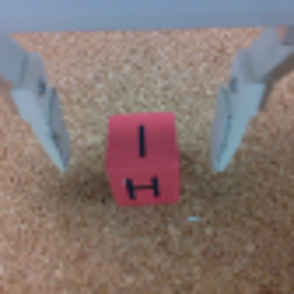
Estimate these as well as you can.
Prompt: So how long's the pink block @ <141, 159>? No need to be exact.
Response: ~47 mm

Prompt: I'm curious how wide the pink block @ <141, 159> is. No need to be exact.
Response: ~33 mm

Prompt: Range to the pink block @ <141, 159>? No need to be exact.
Response: ~171 mm

